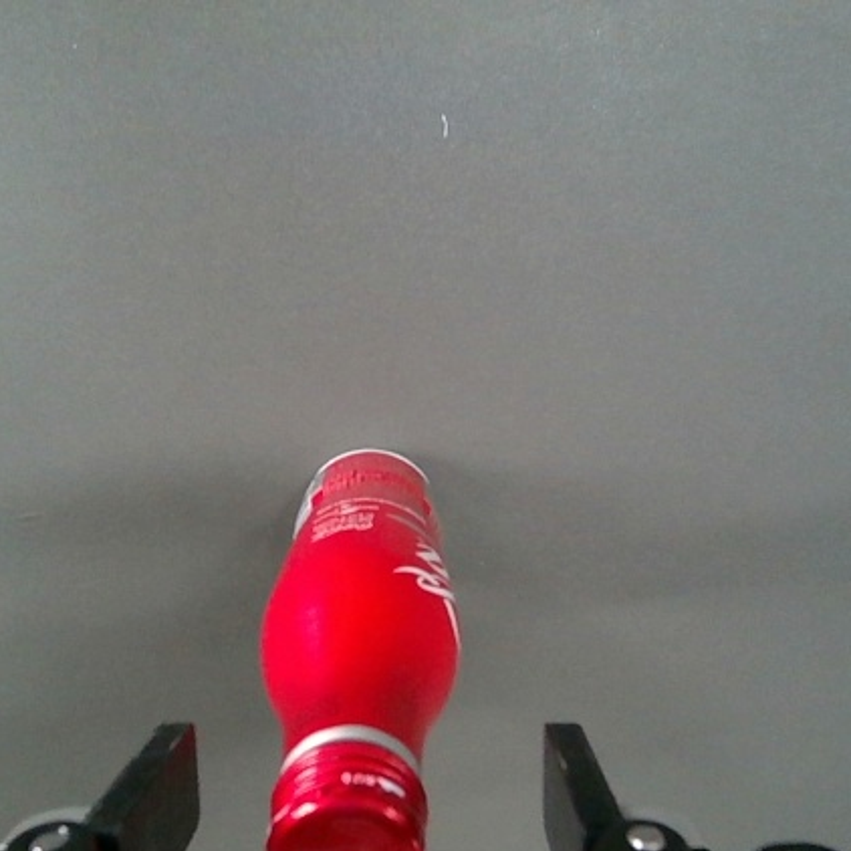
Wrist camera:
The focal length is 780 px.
Input: What move in the gripper's own frame would carry the fingertips to the coke bottle @ 355,666?
Output: left by 0.0 cm; up by 1.9 cm; back by 0.4 cm
